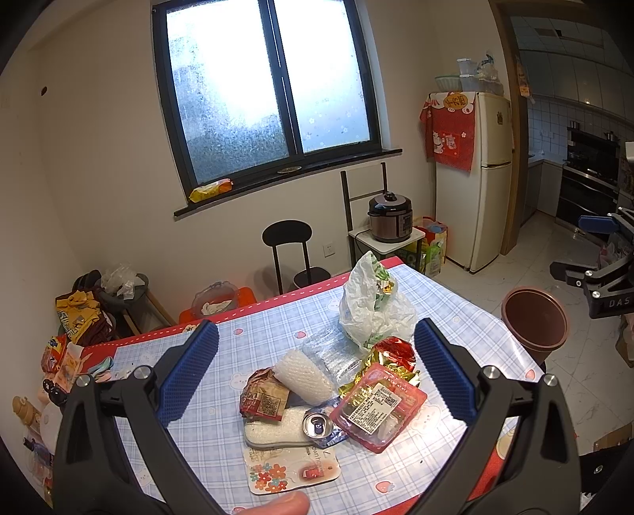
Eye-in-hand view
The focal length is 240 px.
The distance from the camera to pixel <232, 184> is 127.3 cm.
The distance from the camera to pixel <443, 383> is 7.8 cm.
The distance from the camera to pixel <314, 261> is 174.1 cm.
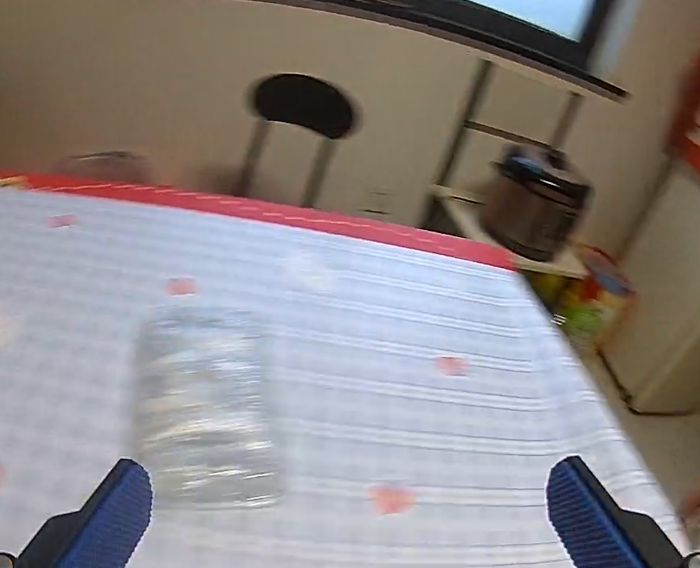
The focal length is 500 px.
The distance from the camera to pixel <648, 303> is 155.4 cm.
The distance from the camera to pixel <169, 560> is 25.8 cm.
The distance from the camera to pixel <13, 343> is 35.0 cm.
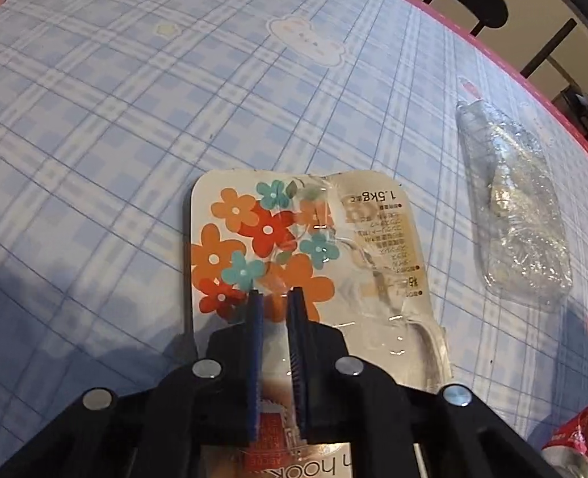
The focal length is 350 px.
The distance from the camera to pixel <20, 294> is 11.2 cm.
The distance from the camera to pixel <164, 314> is 13.3 cm.
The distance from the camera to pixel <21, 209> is 12.4 cm.
